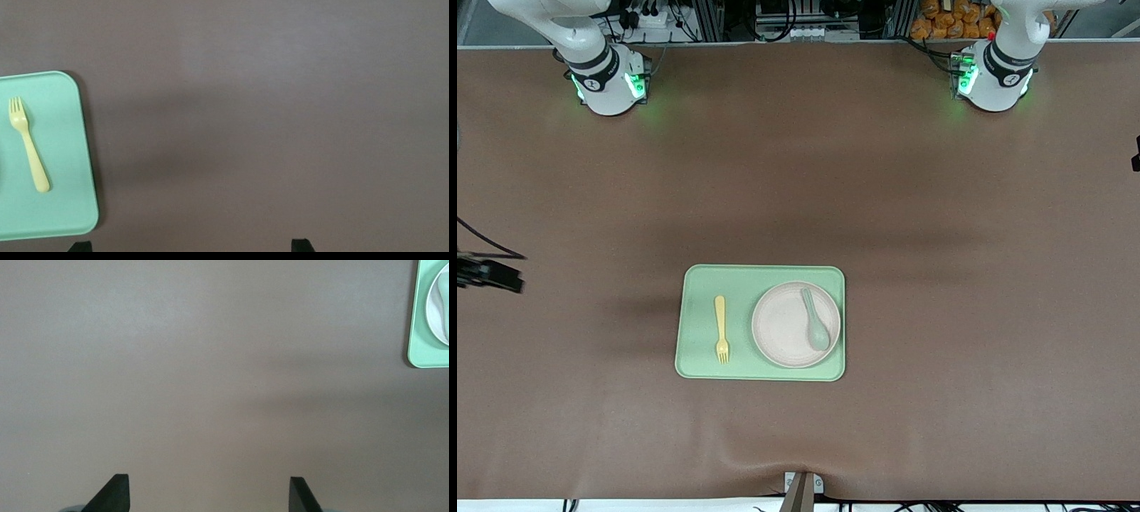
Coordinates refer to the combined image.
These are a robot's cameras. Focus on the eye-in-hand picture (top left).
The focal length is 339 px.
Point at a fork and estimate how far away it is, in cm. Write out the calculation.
Location: (28, 144)
Edge pixels: (11, 98), (43, 192)
Size in pixels = sqrt((43 - 11)**2 + (192 - 98)**2) = 99 px
Physical size ~ 15.7 cm
Distance = focal length * physical size / size in pixels = 339 * 15.7 / 99 = 53.8 cm
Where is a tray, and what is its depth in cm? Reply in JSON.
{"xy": [64, 173], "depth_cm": 53.8}
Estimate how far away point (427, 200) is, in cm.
51.9
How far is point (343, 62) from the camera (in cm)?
49.4
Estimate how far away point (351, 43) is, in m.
0.489
